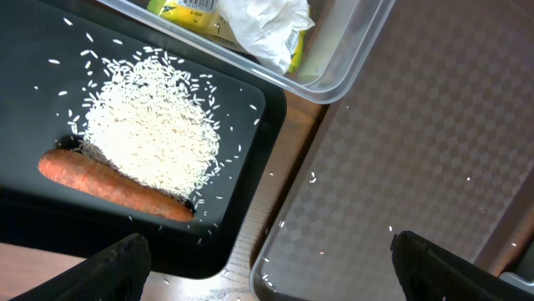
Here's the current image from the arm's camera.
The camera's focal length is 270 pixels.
**Compared to 0.42 in, is the carrot wider? (yes/no)**
yes

**Distance from the carrot at [68, 167] to the black tray at [56, 220]? [inches]**
2.6 in

**i need the depth for the carrot
[inches]**
8.2 in

